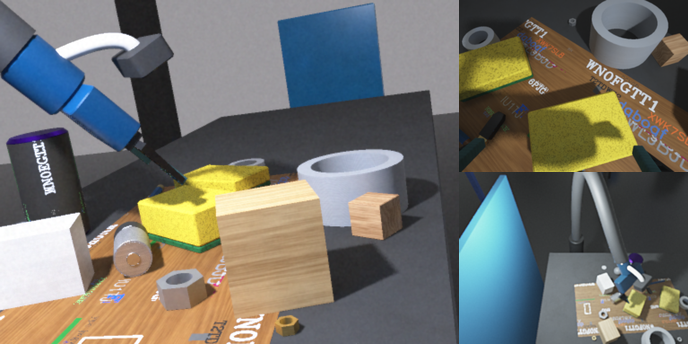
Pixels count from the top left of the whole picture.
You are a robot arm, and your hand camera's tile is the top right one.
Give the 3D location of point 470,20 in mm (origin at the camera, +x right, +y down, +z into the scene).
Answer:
(-212, -134, 258)

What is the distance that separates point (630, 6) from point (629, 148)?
201 millimetres

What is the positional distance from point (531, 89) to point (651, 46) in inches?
6.83

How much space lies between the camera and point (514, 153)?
0.151 meters

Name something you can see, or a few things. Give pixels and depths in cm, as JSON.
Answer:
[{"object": "nut", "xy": [572, 22], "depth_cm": 24.5}, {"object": "plug", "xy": [492, 126], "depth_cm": 15.7}, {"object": "block", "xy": [670, 50], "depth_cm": 17.1}, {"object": "sponge", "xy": [579, 134], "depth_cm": 12.0}]

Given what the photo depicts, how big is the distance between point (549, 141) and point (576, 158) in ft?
0.095

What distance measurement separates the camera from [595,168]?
14.2 cm

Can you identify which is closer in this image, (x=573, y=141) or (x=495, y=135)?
(x=573, y=141)

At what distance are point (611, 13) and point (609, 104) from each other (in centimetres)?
15.6

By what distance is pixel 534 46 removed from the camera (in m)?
0.222

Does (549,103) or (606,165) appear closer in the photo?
(606,165)

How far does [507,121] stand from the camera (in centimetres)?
16.7

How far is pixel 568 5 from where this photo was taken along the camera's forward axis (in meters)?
0.268

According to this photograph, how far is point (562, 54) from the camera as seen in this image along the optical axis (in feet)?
0.697

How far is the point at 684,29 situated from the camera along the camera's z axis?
3.690 feet

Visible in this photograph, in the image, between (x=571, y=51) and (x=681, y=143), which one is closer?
(x=681, y=143)

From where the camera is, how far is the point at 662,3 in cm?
128.5

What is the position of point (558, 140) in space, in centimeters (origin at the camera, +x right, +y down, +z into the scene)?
(-1.4, 5.2, 11.8)
